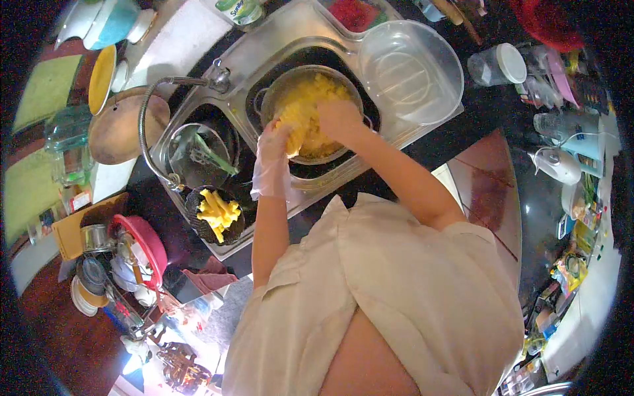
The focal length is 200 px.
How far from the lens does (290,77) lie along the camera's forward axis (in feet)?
1.493

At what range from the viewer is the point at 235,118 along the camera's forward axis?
470mm

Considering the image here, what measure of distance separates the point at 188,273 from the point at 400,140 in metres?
0.913

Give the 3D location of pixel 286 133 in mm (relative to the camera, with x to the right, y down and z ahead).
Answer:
(-60, -140, 397)

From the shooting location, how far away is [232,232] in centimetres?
59.8

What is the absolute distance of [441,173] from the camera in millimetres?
1158

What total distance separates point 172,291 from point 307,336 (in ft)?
3.729

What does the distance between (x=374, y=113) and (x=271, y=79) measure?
0.904 feet

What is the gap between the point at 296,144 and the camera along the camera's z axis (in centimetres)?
43.1

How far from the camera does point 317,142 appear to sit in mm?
533

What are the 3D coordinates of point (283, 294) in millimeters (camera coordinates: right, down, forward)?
(-40, 113, 229)

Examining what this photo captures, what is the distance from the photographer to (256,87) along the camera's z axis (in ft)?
1.480

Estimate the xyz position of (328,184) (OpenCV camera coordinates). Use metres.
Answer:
(0.031, -0.045, 0.507)

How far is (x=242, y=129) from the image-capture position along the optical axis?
18.89 inches

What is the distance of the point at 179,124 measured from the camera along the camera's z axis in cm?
47.9
